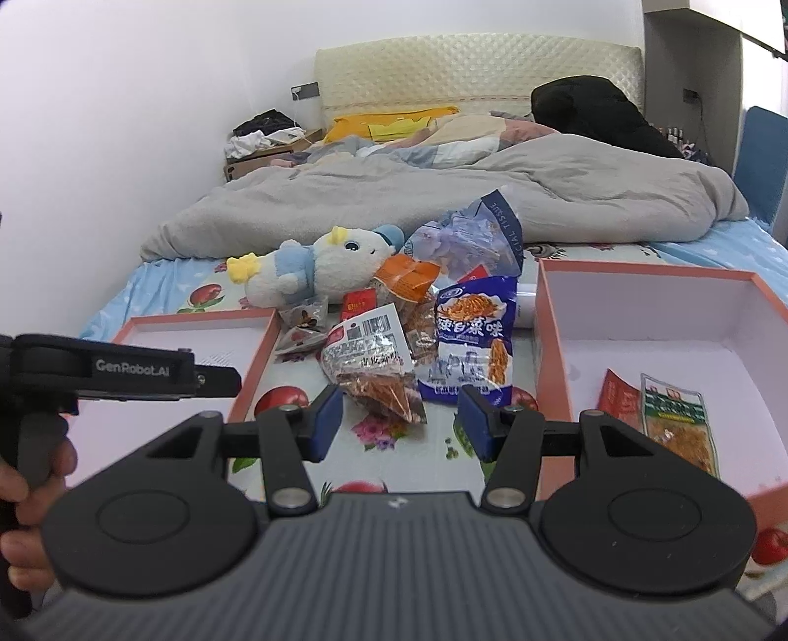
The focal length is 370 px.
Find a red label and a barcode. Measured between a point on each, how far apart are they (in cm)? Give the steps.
Red label: at (359, 301), depth ≈ 49.3 cm
Barcode: at (376, 326), depth ≈ 45.9 cm
Gap across the image ≈ 4.0 cm
Depth gap = 49.3 − 45.9 = 3.4 cm
Total distance = √(gap across the image² + depth gap²) = √(4.0² + 3.4²) = 5.2 cm
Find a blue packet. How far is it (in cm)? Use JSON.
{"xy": [474, 312], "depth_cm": 44.8}
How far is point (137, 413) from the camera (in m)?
0.389
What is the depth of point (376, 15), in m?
1.527
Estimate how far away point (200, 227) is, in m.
0.720
